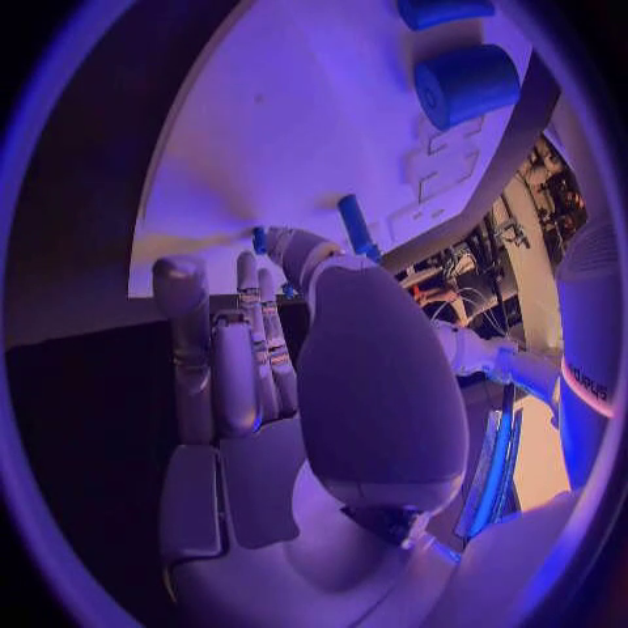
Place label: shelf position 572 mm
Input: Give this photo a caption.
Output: A robotic hand reaches over a pale table holding blue cylindrical objects under purple light.
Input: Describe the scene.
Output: A wrist camera with a round, dark-edged view looks along a robotic hand over a pale tabletop. Blue cylindrical objects sit on the table, along with some flat pale shapes near its edge. Cluttered equipment and cables are visible on the right, and everything is tinted purple.
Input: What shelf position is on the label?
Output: The label gives a shelf position of 572 mm.
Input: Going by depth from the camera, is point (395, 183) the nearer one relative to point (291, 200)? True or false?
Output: false
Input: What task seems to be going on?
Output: The robotic hand seems to be handling small blue objects on the table.
